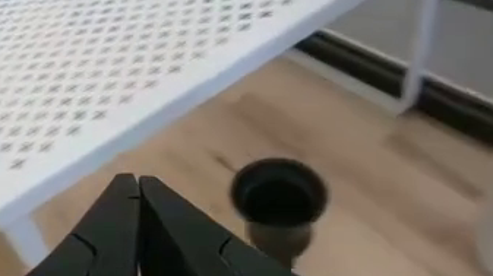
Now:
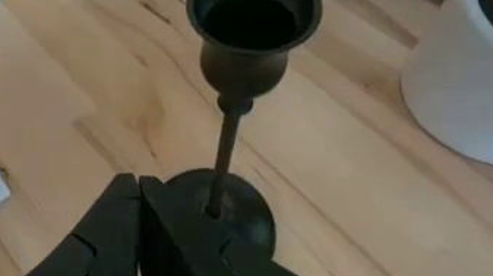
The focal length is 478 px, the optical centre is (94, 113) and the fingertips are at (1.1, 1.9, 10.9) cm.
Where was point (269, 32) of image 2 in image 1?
[292, 212]
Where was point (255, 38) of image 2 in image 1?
[286, 214]
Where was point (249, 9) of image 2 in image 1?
[279, 192]
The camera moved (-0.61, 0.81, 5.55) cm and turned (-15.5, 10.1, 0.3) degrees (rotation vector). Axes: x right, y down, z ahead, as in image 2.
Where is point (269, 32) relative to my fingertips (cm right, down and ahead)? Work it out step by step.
Match in image 1: (292, 212)
Lens distortion: small
With the camera's turn undone = (292, 212) rotated by (15.5, -10.1, -0.3) degrees = (196, 78)
Parallax in x = 196 - 269 = -73 px
Pixels from centre = 196 - 94 = 102 px
Depth = (focal length · move right - pixels from centre · move ahead) / parallax = (478 · (-0.61) - 102 · 5.55) / (-73) = (-291.58 - 566.1) / (-73) = -857.68 / (-73) = 11.7 cm
Right of the camera = (x - centre x) · depth / focal length = (269 - 94) · 11.7 / 478 = 4.3 cm
Down from the camera = (y - centre y) · depth / focal length = (32 - 113) · 11.7 / 478 = -2.0 cm
From the fingertips = (right, down, depth) - fingertips = (4.3, -2.0, 11.7) - (1.1, 1.9, 10.9) = (3.2, -3.9, 0.8) cm
Would the fingertips close on that exact spot? no
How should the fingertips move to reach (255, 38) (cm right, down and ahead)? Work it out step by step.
Match in image 1: (286, 214)
Lens distortion: small
With the camera's turn undone = (286, 214) rotated by (15.5, -10.1, -0.3) degrees = (191, 80)
Parallax in x = 191 - 255 = -64 px
Pixels from centre = 191 - 94 = 97 px
Depth = (focal length · move right - pixels from centre · move ahead) / parallax = (478 · (-0.61) - 97 · 5.55) / (-64) = (-291.58 - 538.35) / (-64) = -829.93 / (-64) = 13.0 cm
Right of the camera = (x - centre x) · depth / focal length = (255 - 94) · 13.0 / 478 = 4.4 cm
Down from the camera = (y - centre y) · depth / focal length = (38 - 113) · 13.0 / 478 = -2.0 cm
From the fingertips = (right, down, depth) - fingertips = (4.4, -2.0, 13.0) - (1.1, 1.9, 10.9) = (3.3, -3.9, 2.1) cm
Would the fingertips close on that exact spot? no
